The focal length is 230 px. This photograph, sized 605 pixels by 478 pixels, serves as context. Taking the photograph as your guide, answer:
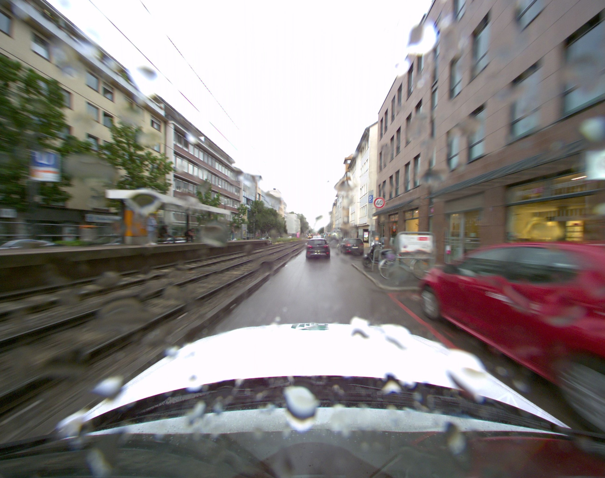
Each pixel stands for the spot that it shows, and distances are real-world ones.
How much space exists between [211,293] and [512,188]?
1012 cm

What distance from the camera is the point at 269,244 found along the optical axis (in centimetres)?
3863

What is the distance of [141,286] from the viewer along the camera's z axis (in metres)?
7.27

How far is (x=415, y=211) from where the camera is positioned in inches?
665

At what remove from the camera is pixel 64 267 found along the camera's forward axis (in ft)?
25.8

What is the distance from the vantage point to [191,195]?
113ft

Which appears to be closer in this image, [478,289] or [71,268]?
[478,289]

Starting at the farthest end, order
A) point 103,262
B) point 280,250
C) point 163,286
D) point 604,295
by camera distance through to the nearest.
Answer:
point 280,250 → point 103,262 → point 163,286 → point 604,295

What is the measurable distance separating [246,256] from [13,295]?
11978 mm

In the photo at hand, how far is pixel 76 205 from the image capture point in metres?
19.3

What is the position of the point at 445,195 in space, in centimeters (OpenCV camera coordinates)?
(651, -193, 1063)

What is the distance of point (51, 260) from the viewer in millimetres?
6889

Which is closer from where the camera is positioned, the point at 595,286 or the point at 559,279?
the point at 595,286

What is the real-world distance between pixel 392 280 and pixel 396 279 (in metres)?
0.36

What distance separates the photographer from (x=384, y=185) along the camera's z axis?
22095mm

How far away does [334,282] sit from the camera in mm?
7779

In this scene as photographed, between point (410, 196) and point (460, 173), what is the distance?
5366 millimetres

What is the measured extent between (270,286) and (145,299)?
3.26 m

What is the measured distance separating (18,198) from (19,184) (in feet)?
4.18

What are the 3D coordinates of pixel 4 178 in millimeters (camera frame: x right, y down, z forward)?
(-15829, -3057, 11870)

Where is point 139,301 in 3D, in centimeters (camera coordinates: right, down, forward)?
(-412, 157, 559)

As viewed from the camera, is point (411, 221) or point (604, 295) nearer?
point (604, 295)

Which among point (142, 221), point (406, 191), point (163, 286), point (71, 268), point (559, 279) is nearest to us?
point (559, 279)
